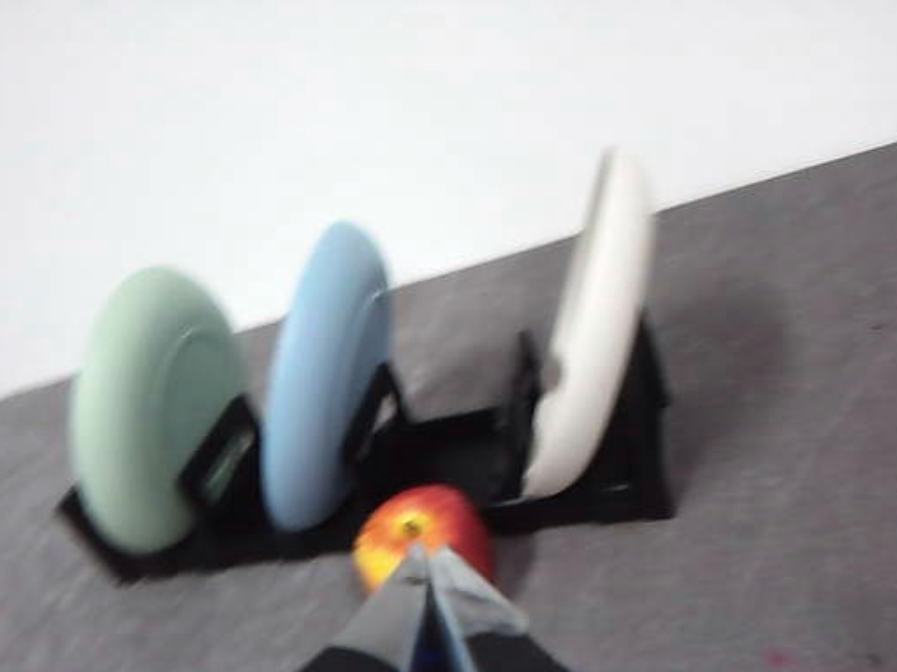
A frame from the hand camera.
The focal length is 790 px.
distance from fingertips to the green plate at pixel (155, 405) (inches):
15.1
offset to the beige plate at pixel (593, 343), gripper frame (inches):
right: 2.8, down: 0.9, forward: 8.7
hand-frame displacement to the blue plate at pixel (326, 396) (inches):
left: 2.1, down: 2.7, forward: 11.0
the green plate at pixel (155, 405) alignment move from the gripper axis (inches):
left: 6.5, down: 3.6
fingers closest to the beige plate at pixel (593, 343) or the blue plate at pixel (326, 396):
beige plate
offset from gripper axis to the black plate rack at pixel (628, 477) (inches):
right: 4.3, down: 4.5
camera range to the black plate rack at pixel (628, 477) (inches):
17.1
